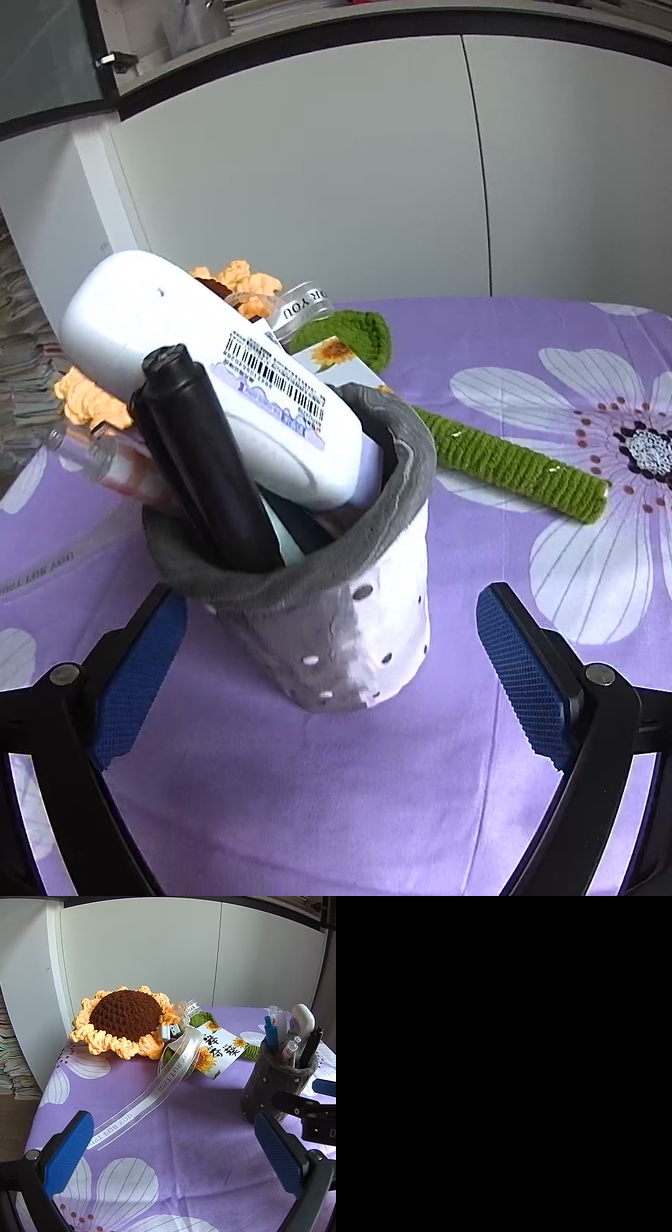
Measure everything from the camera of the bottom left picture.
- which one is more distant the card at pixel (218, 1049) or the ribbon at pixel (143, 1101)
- The card.
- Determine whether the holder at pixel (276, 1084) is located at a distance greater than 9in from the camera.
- No.
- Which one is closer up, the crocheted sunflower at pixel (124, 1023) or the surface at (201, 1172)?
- The surface at (201, 1172).
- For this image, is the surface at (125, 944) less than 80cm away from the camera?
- Yes.
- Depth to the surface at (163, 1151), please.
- 20.4cm.
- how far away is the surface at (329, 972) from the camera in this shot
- 63.1cm.
